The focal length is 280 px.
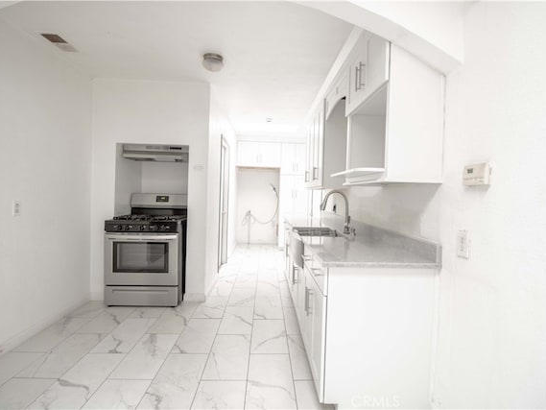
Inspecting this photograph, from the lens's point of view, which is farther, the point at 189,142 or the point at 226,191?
the point at 226,191

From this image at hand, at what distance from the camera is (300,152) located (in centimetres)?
612

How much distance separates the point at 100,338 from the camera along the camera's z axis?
2.33m

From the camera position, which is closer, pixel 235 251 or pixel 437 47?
pixel 437 47

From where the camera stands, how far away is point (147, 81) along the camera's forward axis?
313cm

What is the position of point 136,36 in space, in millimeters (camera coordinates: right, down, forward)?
(-1083, -1342, 2266)

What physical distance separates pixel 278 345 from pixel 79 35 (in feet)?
9.61

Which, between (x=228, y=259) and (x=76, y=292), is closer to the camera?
(x=76, y=292)

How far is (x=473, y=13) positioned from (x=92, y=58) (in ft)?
9.72

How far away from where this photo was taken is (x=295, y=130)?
18.0 ft

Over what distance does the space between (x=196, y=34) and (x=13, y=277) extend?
2.32 m

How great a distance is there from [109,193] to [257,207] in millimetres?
3895

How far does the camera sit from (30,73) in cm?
226

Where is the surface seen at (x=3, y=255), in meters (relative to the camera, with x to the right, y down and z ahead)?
(-1.94, 0.37, 2.05)

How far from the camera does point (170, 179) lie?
3.67m

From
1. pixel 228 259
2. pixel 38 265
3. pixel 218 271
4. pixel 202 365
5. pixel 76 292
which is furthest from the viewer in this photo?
pixel 228 259

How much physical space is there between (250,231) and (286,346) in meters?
4.62

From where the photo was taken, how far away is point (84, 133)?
9.79ft

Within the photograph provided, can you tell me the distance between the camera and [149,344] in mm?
2252

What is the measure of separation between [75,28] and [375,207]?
108 inches

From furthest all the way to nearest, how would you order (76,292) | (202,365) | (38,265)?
(76,292) > (38,265) > (202,365)

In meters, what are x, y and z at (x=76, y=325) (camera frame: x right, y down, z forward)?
(-1.75, 1.08, 2.54)

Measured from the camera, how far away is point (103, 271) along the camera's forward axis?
3.16 metres
